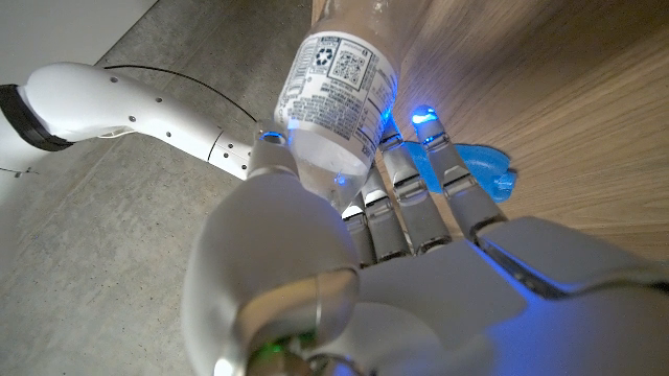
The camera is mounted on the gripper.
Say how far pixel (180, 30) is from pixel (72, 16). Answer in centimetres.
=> about 29.6 centimetres
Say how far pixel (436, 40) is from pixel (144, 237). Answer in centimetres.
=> about 101.1 centimetres
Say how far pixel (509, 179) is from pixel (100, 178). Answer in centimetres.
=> about 116.8 centimetres
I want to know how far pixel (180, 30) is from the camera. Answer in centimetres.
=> about 92.1 centimetres
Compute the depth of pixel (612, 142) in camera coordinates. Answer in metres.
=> about 0.189 metres
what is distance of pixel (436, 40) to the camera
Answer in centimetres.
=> about 20.1 centimetres
